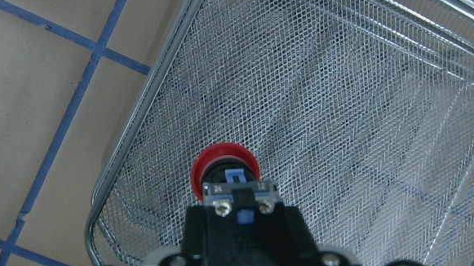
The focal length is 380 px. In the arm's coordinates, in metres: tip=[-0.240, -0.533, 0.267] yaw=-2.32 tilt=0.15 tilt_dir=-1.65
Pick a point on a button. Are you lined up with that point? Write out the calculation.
Button: at (223, 162)
Where the gripper would land: (242, 229)
Gap right in the picture ≈ -0.002 m
Gap up in the picture ≈ 0.020 m
Picture right, in the arm's axes = (cos(yaw), sin(yaw)) = (cos(-2.32), sin(-2.32)) = (-0.681, -0.732)
Picture up, in the arm's axes = (-sin(yaw), cos(yaw)) = (0.732, -0.681)
Move = gap right × picture right + gap up × picture up = -0.002 × (-0.681, -0.732) + 0.020 × (0.732, -0.681) = (0.016, -0.012) m
Goal = tip + move = (-0.240, -0.533) + (0.016, -0.012) = (-0.224, -0.545) m
Length of the move = √(0.016² + (-0.012)²) = 0.02000 m
Lined up (within 0.02 m)? 0.02000 ≥ 0.02, so no
